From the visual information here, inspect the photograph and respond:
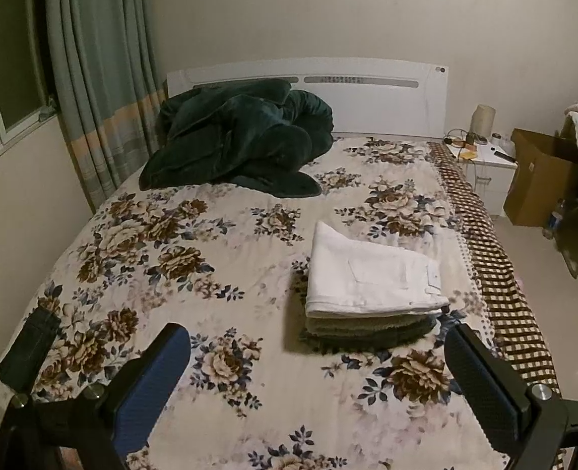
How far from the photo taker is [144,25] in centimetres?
151.6

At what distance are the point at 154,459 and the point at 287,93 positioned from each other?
1.607 m

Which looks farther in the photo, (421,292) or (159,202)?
(159,202)

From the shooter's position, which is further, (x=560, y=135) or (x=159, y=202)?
(x=560, y=135)

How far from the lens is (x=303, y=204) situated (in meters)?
1.208

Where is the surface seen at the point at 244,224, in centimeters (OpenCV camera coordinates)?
(-16.4, -3.9, 112.6)

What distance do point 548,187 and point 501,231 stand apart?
1.549ft

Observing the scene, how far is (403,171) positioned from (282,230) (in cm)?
73.2

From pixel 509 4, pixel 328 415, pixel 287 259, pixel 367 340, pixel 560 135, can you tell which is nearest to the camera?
pixel 328 415

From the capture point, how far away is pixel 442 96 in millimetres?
1667

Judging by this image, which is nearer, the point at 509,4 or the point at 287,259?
the point at 287,259

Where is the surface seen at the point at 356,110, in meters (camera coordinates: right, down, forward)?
(0.411, -0.781, 1.800)

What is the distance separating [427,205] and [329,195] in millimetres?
412

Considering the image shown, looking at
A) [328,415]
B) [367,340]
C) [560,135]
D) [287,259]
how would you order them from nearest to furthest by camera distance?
1. [328,415]
2. [367,340]
3. [287,259]
4. [560,135]

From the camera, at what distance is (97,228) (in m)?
1.165

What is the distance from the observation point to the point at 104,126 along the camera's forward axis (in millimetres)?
1396

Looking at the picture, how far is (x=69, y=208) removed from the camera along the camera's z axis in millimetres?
1330

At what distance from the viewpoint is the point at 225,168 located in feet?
4.267

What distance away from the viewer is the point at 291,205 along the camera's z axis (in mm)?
1205

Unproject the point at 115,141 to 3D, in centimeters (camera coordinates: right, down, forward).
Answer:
(-99.9, -52.6, 151.2)

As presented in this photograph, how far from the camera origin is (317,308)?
629 millimetres

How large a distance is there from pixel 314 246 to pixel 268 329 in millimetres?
249

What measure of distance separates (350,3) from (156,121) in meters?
1.446
